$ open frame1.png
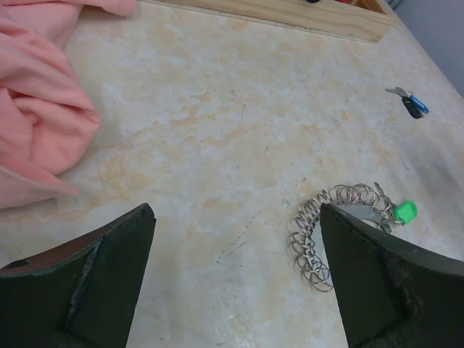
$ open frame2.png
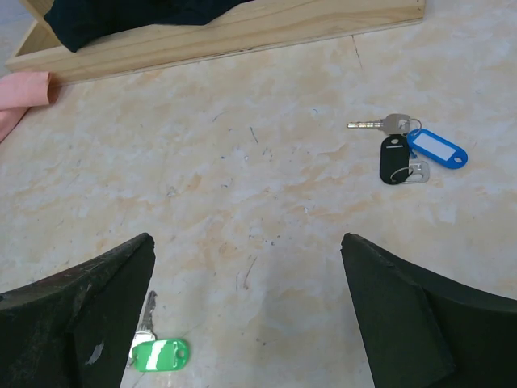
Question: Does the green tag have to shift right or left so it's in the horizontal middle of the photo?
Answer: right

